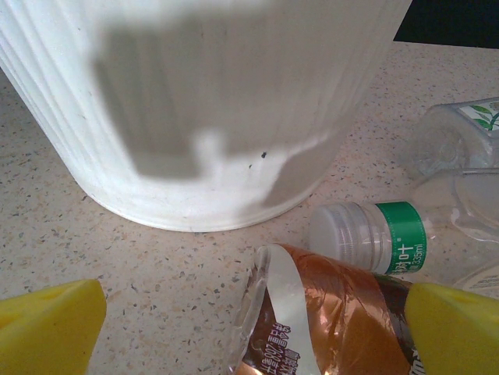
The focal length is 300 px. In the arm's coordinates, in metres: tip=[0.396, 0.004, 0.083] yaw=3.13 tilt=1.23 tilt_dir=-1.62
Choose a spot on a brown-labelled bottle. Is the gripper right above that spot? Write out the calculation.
Brown-labelled bottle: at (335, 312)
Going straight down, the gripper lands at: (250, 313)
Gap right in the image ≈ 0.029 m
Gap up in the image ≈ 0.001 m
Image right, in the arm's axes = (cos(yaw), sin(yaw)) = (cos(3.13), sin(3.13)) = (-1.000, 0.012)
Image up, in the arm's axes = (-sin(yaw), cos(yaw)) = (-0.012, -1.000)
Move = gap right × image right + gap up × image up = 0.029 × (-1.000, 0.012) + 0.001 × (-0.012, -1.000) = (-0.029, -0.001) m
Target = tip + move = (0.396, 0.004) + (-0.029, -0.001) = (0.367, 0.003) m
Length of the move = √((-0.029)² + (-0.001)²) = 0.029 m
Lined up (within 0.02 m)? 0.029 ≥ 0.02, so no
